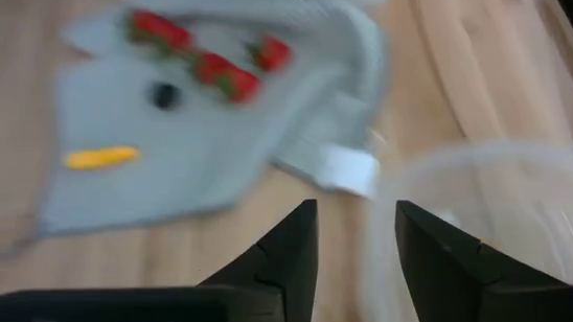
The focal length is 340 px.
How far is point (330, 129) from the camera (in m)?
0.294
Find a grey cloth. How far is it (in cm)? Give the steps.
Location: (207, 142)
Endpoints: (58, 118), (384, 57)
Apparent span = √((384 − 58)² + (118 − 57)²) = 332 px
Actual span ≈ 31.3 cm
Distance = focal length × actual span ÷ apparent span = 340 × 31.3 ÷ 332 = 32.1 cm
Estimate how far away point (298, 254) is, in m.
0.072
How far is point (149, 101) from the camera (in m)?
0.326
